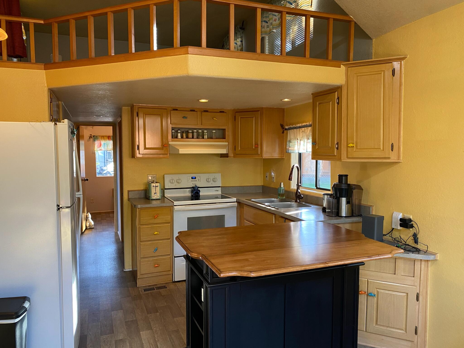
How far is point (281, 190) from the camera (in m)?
4.296
